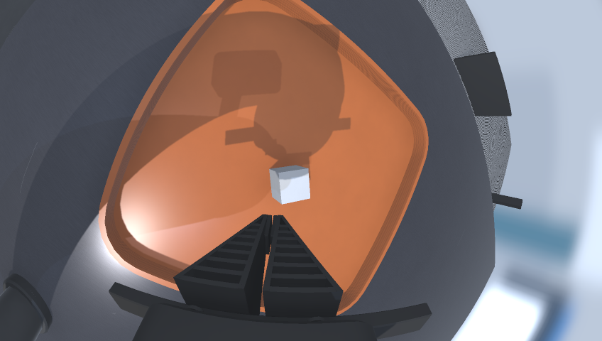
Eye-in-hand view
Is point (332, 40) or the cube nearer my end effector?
Between point (332, 40) and the cube, the end effector is closest to the cube.

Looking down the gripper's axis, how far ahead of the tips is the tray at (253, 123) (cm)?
Depth-wise, along the approach, the tray lies in front of the fingers by 10.6 centimeters.

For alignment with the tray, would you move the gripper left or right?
The tray lies to the gripper's left.

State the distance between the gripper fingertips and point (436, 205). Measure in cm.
Point (436, 205) lies roughly 36.5 centimeters from the fingertips.

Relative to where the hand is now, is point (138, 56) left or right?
Horizontally, point (138, 56) is offset from the gripper to the left.

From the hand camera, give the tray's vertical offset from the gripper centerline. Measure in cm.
According to the wrist camera, the tray sits relative to the claw's center line at 3.7 centimeters up.

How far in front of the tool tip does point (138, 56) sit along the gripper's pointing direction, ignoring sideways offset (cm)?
Ignoring sideways offset, point (138, 56) is ahead of the fingertips along the tool axis by 7.9 centimeters.

